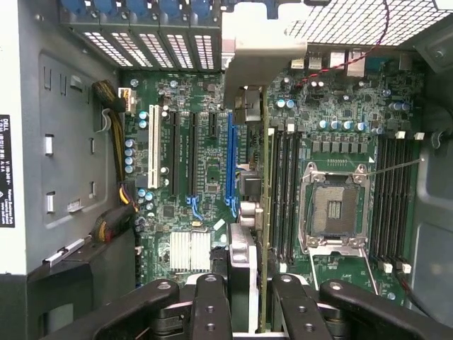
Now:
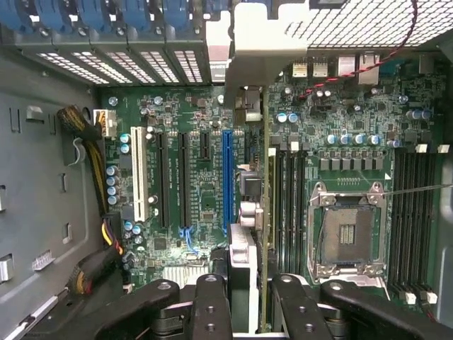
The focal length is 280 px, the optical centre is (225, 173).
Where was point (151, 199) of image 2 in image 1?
[163, 169]
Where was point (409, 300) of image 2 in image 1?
[386, 269]
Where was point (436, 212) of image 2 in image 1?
[413, 193]
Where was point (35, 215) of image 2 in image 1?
[71, 166]
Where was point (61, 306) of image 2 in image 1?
[87, 247]
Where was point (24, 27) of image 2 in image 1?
[79, 9]
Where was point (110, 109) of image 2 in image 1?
[132, 89]
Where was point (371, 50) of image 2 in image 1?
[359, 47]
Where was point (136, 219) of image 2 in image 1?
[149, 186]
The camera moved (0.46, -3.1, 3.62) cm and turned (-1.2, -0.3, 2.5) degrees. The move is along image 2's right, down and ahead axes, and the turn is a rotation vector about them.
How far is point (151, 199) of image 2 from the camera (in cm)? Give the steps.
Match in image 1: (163, 169)
Lens distortion: small
With the camera's turn undone = (163, 169) rotated by (1.2, 0.3, -2.5) degrees = (164, 166)
Disparity in y = 166 − 199 = -33 px
Pixels from centre = 166 − 173 = -7 px
Depth = (focal length × move down − pixels from centre × move ahead) / disparity = (280 × (-3.1) − (-7) × 3.62) / (-33) = (-868 − (-25.34)) / (-33) = -842.66 / (-33) = 25.5 cm
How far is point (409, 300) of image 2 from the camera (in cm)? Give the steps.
Match in image 1: (386, 269)
Lens distortion: small
With the camera's turn undone = (386, 269) rotated by (1.2, 0.3, -2.5) degrees = (391, 256)
Disparity in y = 256 − 300 = -44 px
Pixels from centre = 256 − 173 = 83 px
Depth = (focal length × move down − pixels from centre × move ahead) / disparity = (280 × (-3.1) − 83 × 3.62) / (-44) = (-868 − 300.46) / (-44) = -1168.46 / (-44) = 26.6 cm
